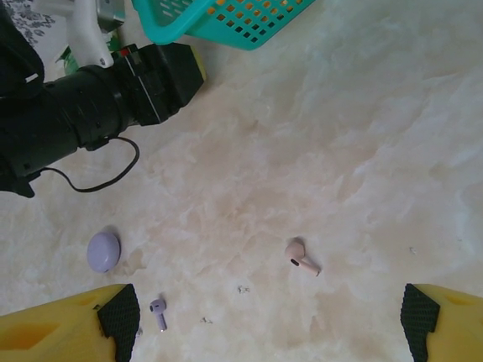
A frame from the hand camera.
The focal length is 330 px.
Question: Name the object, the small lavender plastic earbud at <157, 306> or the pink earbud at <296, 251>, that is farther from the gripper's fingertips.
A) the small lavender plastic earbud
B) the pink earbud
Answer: A)

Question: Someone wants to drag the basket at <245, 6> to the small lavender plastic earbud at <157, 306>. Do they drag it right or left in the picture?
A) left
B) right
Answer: A)

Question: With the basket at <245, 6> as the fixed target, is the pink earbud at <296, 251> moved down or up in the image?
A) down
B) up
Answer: B)

